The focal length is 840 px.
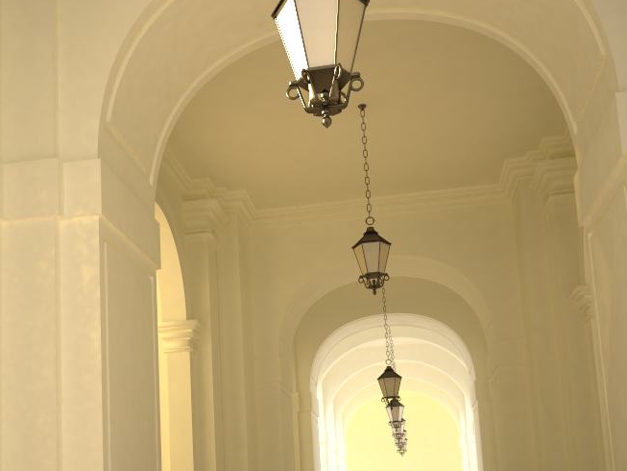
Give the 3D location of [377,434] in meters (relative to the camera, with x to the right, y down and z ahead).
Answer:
(3.12, 9.47, 39.64)

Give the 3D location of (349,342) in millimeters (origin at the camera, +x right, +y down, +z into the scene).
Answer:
(1050, 3048, 24066)

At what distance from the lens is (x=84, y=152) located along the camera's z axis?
628 centimetres

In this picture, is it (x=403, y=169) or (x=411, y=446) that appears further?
(x=411, y=446)

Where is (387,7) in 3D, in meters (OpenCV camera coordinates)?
(0.62, -1.92, 7.76)

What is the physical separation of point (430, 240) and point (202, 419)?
5.02m

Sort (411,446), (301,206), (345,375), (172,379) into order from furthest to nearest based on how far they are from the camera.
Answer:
(411,446) → (345,375) → (301,206) → (172,379)

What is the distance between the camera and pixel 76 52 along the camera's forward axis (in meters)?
6.54

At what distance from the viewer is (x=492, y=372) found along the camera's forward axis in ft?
47.4

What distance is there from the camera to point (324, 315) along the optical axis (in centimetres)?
1902

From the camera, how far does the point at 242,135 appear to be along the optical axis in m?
12.1

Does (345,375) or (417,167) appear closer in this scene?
(417,167)

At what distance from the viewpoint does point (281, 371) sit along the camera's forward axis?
14.2m

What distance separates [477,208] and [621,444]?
8785 millimetres

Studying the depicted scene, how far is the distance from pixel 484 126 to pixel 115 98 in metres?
7.02

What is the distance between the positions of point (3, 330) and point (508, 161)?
9490mm

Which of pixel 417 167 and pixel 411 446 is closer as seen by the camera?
pixel 417 167

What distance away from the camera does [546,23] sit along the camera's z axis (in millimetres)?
6925

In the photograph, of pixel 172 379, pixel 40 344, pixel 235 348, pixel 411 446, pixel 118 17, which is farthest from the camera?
pixel 411 446

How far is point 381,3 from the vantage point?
25.1 feet

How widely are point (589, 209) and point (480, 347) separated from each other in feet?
39.5

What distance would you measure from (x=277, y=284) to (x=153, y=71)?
7912 millimetres

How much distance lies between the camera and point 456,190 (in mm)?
14605
